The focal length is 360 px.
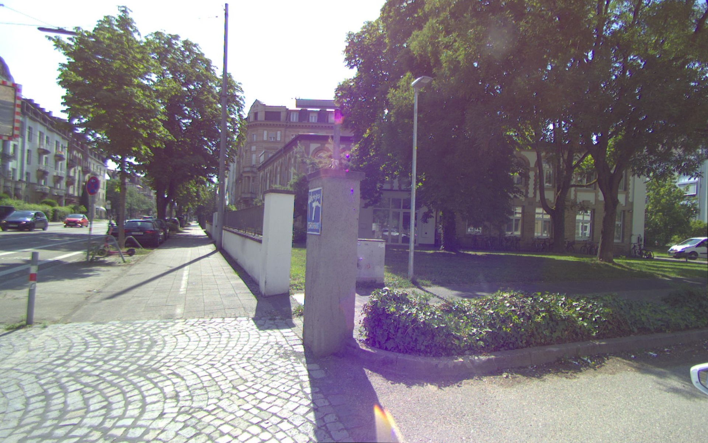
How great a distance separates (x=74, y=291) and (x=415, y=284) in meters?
6.88

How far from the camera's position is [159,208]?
30862 millimetres

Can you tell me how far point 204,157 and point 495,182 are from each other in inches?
937

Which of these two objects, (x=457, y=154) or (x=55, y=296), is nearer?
(x=55, y=296)

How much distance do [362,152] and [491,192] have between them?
296 inches

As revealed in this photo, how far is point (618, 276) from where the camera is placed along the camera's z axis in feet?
35.7

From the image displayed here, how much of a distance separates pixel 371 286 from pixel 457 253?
9.59 meters

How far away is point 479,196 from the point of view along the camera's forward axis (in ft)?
47.4

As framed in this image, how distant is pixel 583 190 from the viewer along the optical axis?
88.0 ft

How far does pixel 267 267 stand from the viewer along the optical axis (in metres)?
6.67

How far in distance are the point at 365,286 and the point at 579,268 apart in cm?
838

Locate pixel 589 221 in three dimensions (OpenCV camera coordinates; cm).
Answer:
(1726, -19, 2692)

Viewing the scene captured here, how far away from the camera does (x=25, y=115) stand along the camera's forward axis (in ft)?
185

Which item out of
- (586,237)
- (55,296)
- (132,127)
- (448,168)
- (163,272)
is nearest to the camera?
(55,296)

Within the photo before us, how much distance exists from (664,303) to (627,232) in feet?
83.7

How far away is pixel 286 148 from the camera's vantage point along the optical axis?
31837 millimetres

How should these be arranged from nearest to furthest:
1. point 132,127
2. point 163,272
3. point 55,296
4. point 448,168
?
point 55,296 < point 163,272 < point 448,168 < point 132,127

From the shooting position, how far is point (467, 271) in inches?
401

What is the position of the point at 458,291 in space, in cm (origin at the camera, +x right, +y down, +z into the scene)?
(215, 136, 772)

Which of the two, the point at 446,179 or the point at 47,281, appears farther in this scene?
the point at 446,179

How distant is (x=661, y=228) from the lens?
3750cm

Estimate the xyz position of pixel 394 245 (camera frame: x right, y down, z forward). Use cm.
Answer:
(213, 118, 2069)

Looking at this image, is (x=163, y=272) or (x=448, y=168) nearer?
(x=163, y=272)
